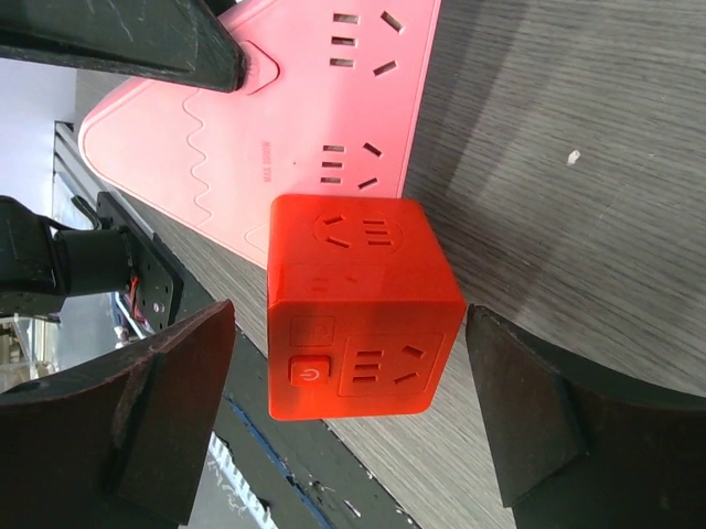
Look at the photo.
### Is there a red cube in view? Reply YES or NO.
YES.

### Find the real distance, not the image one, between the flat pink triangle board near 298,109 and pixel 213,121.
Best guess: 2.8 centimetres.

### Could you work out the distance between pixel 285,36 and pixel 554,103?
Best guess: 9.9 centimetres.

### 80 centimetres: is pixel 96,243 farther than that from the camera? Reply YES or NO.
NO.

